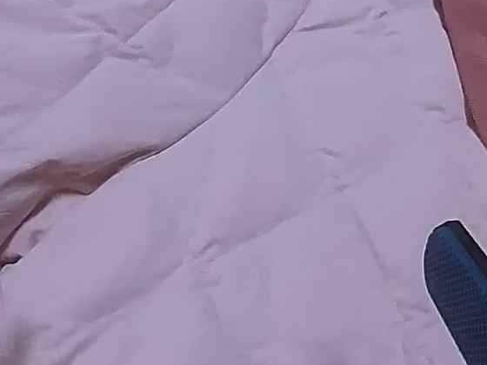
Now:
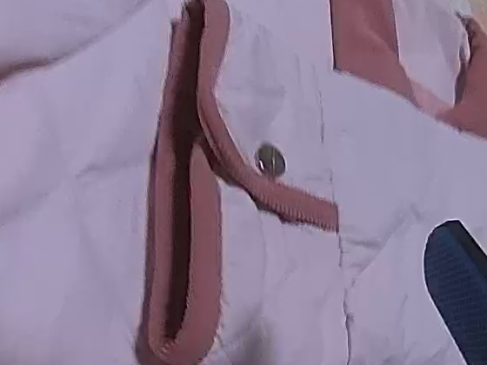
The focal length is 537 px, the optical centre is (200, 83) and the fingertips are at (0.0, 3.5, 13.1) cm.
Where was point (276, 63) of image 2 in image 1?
[398, 110]
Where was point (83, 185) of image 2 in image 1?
[207, 260]
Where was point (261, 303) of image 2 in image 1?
[395, 351]
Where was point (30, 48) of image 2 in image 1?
[137, 137]
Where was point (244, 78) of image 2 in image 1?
[365, 131]
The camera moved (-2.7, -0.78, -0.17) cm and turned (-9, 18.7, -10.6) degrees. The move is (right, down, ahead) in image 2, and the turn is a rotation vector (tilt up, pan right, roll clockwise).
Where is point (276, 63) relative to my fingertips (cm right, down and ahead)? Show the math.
In image 1: (398, 110)
Lens distortion: too large to triangulate
Depth by eye ≈ 23.5 cm
Right of the camera = (x − centre x) × depth / focal length = (276 − 200) × 23.5 / 537 = 3.3 cm
Down from the camera = (y − centre y) × depth / focal length = (63 − 83) × 23.5 / 537 = -0.9 cm
Offset = (right, down, depth) − fingertips = (3.3, -0.9, 23.5) − (0.0, 3.5, 13.1) = (3.3, -4.4, 10.4) cm
Between the fingers? no
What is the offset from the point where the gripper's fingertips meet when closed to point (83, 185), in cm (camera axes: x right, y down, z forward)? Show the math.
In image 1: (207, 260)
Lens distortion: small
Without the rotation = (207, 260) rotated by (9, -18.7, 10.6) degrees = (4, 159)
Parallax in x = 4 − 83 = -79 px
Pixels from centre = 4 − 200 = -196 px
Depth = (focal length × move right − pixels from centre × move ahead) / parallax = (537 × (-2.7) − (-196) × (-0.17)) / (-79) = (-1449.9 − 33.32) / (-79) = -1483.22 / (-79) = 18.8 cm
Right of the camera ≈ -4.2 cm
Down from the camera ≈ 3.7 cm
Offset = (right, down, depth) − fingertips = (-4.2, 3.7, 18.8) − (0.0, 3.5, 13.1) = (-4.2, 0.2, 5.7) cm
Between the fingers? no
